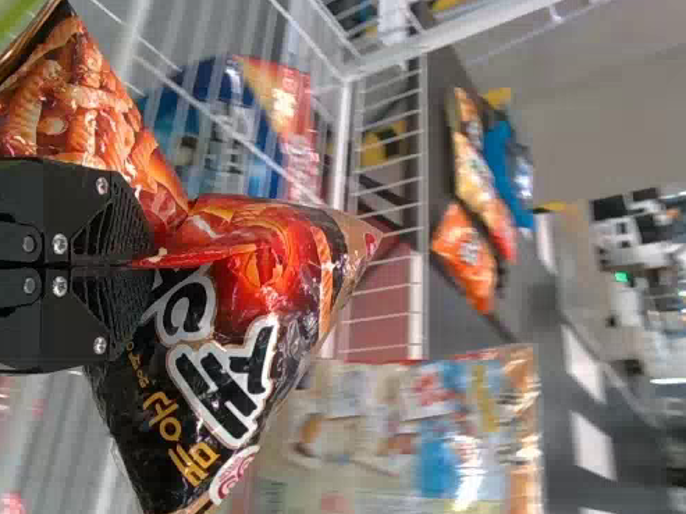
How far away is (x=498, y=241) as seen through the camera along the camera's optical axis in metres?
1.558

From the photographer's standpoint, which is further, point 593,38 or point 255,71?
point 593,38

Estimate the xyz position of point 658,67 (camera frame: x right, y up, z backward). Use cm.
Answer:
(105.4, 63.6, -182.9)

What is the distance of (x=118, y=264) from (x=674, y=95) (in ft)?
7.226

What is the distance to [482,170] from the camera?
148.3 cm

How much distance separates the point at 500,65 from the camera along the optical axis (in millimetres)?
1930

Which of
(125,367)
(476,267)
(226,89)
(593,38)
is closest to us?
(125,367)

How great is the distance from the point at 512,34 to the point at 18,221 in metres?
1.981

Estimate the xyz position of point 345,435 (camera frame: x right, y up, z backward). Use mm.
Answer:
(2, -112, -342)

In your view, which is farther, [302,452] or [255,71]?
[255,71]

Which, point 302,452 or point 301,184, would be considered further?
point 301,184

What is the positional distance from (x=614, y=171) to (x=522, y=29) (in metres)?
0.763

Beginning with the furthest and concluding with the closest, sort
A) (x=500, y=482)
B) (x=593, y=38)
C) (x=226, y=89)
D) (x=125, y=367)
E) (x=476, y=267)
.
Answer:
(x=593, y=38)
(x=476, y=267)
(x=226, y=89)
(x=500, y=482)
(x=125, y=367)

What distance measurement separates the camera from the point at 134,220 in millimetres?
157

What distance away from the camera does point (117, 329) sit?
0.146 meters

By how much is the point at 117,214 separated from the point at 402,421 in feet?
0.801

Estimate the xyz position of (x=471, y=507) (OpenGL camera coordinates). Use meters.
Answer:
(0.076, -0.150, -0.323)

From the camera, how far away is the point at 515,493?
0.324 m

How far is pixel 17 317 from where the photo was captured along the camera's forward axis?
11.3 centimetres

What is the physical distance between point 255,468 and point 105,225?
276mm

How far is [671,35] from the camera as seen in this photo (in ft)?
5.738

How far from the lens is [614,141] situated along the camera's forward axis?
2094 millimetres

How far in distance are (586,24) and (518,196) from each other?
61.7 cm
